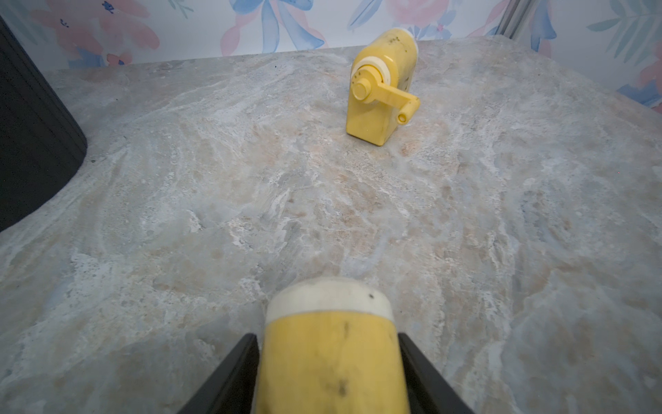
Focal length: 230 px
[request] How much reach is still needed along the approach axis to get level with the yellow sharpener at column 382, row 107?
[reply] about 6.9 in
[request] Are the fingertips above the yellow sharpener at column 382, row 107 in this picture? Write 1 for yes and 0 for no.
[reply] 0
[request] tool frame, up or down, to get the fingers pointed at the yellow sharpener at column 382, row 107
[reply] up
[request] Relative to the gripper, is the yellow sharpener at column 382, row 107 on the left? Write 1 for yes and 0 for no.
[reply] 0
